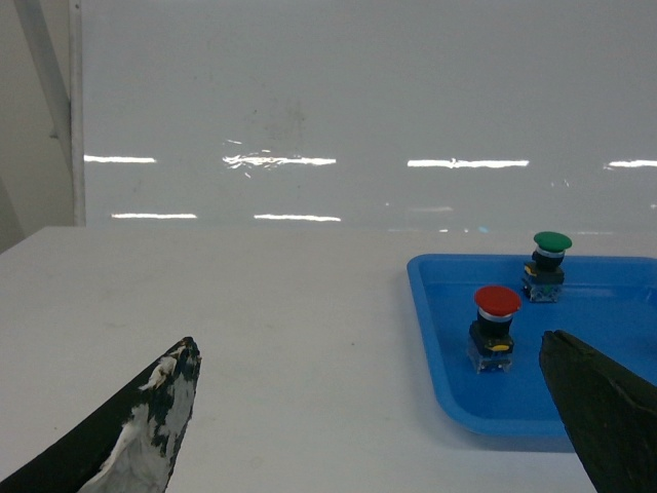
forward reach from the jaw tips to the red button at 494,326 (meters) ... 0.20
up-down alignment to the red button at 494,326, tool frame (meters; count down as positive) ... 0.16
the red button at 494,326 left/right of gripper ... right
